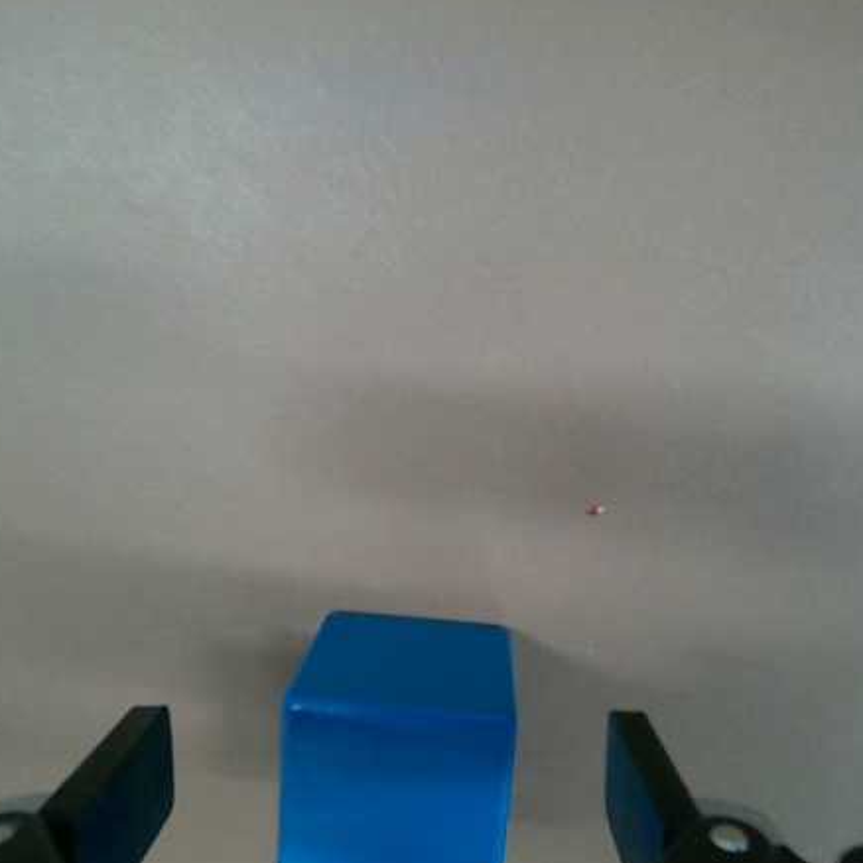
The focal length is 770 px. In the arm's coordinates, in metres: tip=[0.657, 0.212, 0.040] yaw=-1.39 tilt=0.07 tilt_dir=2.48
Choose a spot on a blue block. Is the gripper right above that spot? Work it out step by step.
Blue block: pixel (398, 777)
Where the gripper would land: (398, 731)
Offset right in the picture ≈ 0.001 m
Offset up in the picture ≈ -0.007 m
Picture right, in the arm's axes = (cos(yaw), sin(yaw)) = (cos(-1.39), sin(-1.39)) = (0.180, -0.984)
Picture up, in the arm's axes = (-sin(yaw), cos(yaw)) = (0.984, 0.180)
Move = offset right * picture right + offset up * picture up = 0.001 * (0.180, -0.984) + (-0.007) * (0.984, 0.180) = (-0.007, -0.002) m
Target = tip + move = (0.657, 0.212) + (-0.007, -0.002) = (0.650, 0.210) m
Distance to move = sqrt((-0.007)^2 + (-0.002)^2) = 0.007 m
Lined up (within 0.02 m)? 0.007 < 0.02, so yes
